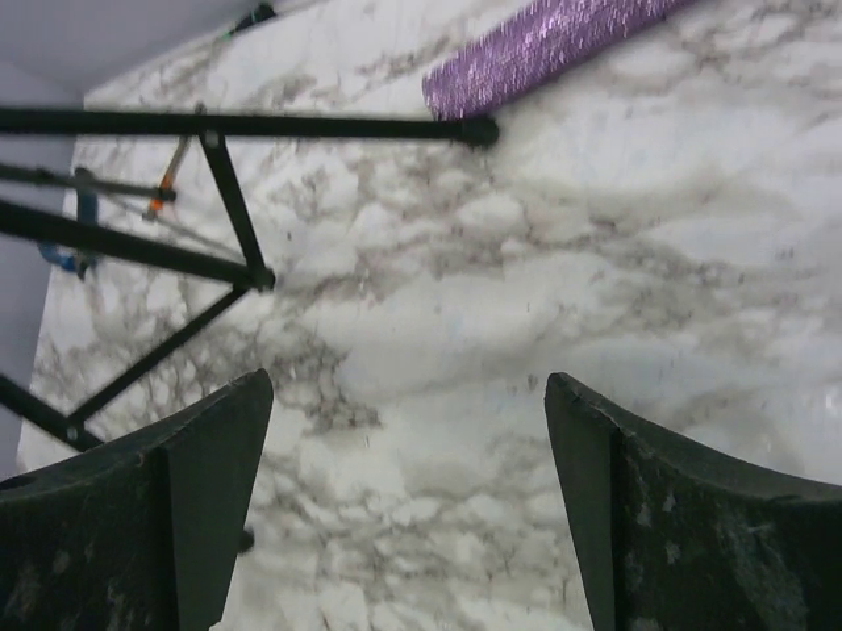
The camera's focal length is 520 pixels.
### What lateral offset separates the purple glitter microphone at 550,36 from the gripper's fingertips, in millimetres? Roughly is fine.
73 right

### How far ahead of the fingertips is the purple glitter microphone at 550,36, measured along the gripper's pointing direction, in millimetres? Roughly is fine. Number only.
204

